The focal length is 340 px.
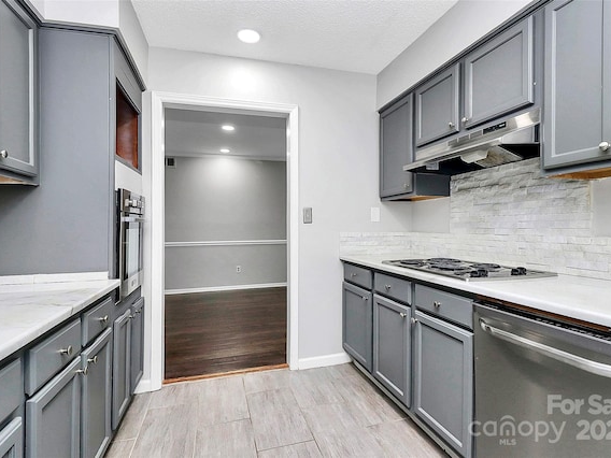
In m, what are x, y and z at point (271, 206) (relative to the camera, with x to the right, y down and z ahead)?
(-0.64, -0.42, 6.53)

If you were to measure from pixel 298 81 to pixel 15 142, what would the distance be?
77.9 inches

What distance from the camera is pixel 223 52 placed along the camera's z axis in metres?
2.63

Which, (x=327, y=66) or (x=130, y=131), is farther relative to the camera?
(x=327, y=66)

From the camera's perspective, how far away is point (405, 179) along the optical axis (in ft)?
8.55

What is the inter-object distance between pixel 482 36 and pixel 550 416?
72.5 inches

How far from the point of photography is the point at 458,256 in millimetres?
2487

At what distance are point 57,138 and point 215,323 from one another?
2886 millimetres

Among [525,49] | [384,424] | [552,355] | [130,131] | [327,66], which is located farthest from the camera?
[327,66]

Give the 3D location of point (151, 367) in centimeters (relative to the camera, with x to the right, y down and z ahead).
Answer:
(-112, 100, 251)

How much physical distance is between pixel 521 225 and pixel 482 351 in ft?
3.08

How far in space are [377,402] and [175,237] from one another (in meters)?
4.73

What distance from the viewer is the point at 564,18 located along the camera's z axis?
55.9 inches

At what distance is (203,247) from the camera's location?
6139mm

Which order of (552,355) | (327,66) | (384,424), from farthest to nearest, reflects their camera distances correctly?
(327,66) → (384,424) → (552,355)

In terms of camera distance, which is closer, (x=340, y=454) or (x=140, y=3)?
(x=340, y=454)

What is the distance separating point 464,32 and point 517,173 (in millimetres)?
886

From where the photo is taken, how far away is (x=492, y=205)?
2209 mm

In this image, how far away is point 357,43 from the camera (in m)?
2.51

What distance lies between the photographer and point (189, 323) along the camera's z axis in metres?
4.15

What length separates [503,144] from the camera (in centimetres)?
161

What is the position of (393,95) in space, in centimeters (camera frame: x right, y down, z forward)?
(71, -109, 276)

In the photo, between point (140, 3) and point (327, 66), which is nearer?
point (140, 3)
